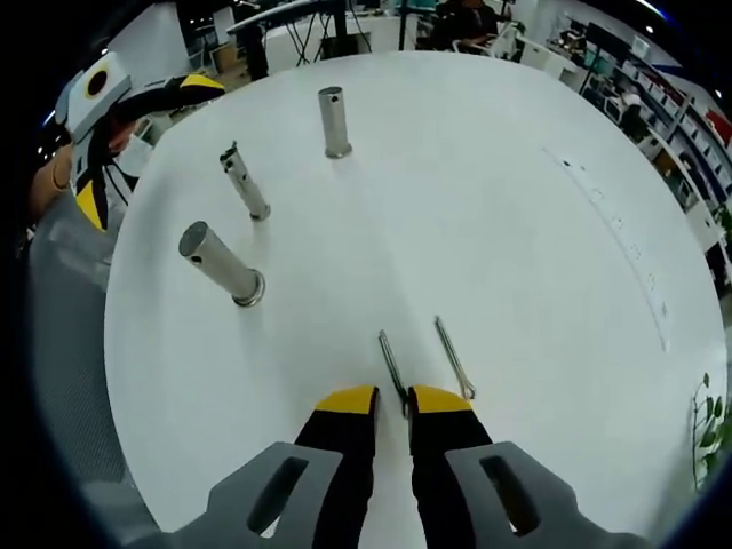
| camera range to point column 484, row 388 | 120 millimetres |
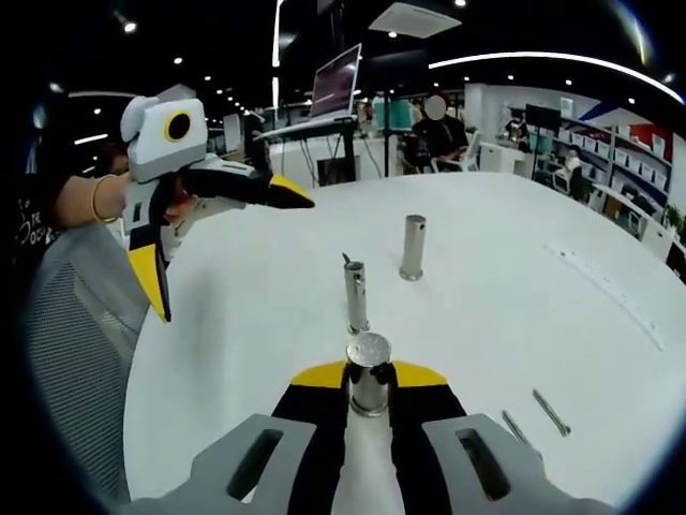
| camera range to point column 277, row 291 | 224 millimetres |
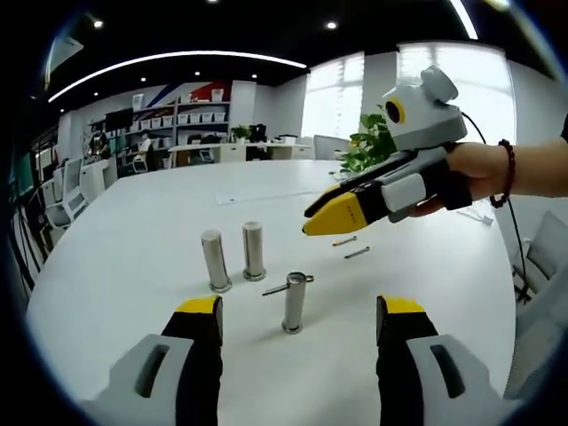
| camera range to point column 454, row 254 | 264 millimetres |
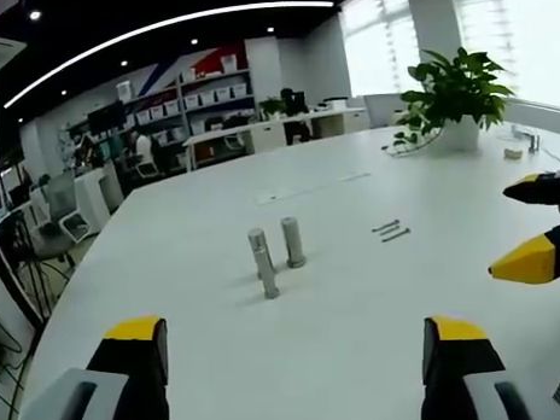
| camera range to point column 483, row 153 | 629 millimetres |
